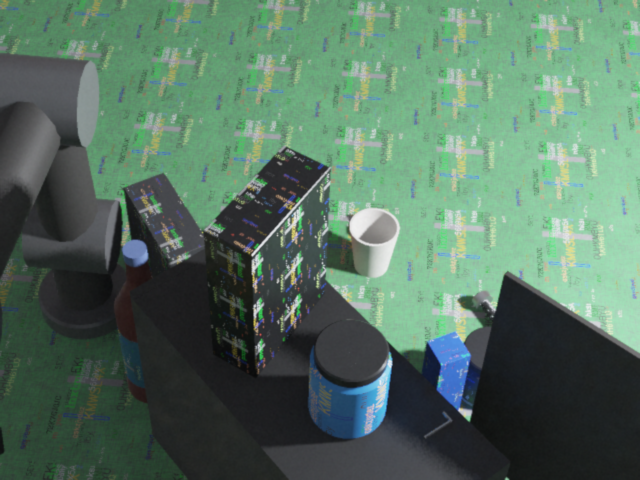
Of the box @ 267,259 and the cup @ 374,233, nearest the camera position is the box.
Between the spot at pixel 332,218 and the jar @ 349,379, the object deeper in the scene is the spot at pixel 332,218.
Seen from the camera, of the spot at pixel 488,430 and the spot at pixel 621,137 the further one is the spot at pixel 621,137.
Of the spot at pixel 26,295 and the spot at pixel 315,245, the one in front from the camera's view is the spot at pixel 315,245.
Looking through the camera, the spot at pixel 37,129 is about 1.39 metres away.
